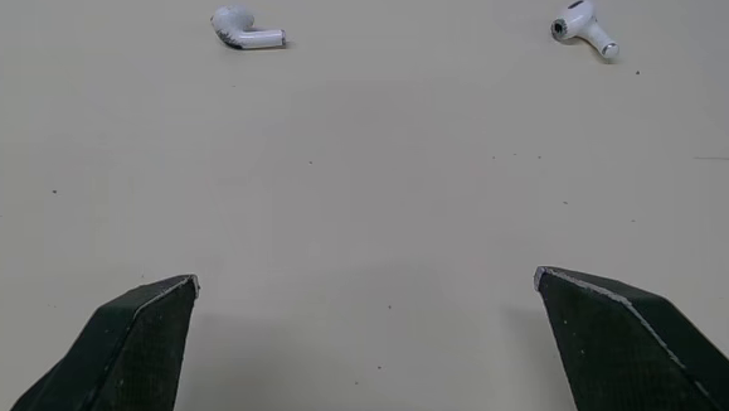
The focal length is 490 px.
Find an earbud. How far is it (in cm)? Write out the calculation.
Position in the image: (232, 22)
Edges: (214, 13), (271, 47)
Size in the image = √((271 - 214)² + (47 - 13)²) = 66 px
Physical size ≈ 2.4 cm
Distance from the camera = focal length · physical size / size in the image = 490 · 2.4 / 66 = 17.8 cm
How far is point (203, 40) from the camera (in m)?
0.184
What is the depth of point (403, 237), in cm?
12.8
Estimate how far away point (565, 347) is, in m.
0.091
